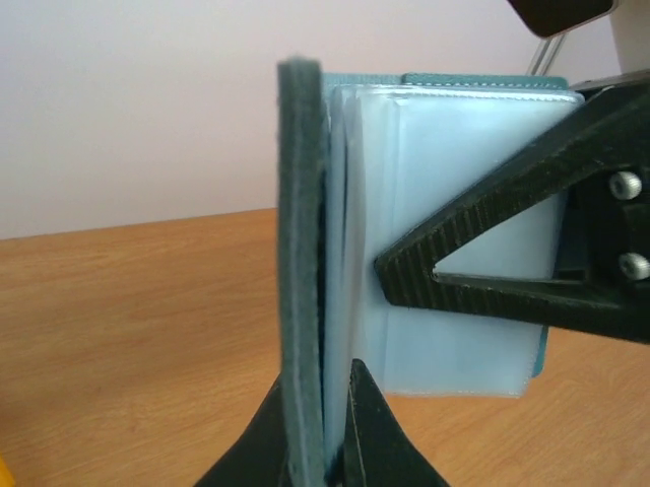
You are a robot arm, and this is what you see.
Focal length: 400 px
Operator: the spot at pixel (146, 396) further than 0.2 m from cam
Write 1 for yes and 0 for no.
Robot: 1
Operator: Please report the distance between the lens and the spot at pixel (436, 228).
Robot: Approx. 0.104 m.
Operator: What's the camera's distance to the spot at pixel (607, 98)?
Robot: Approx. 0.095 m.
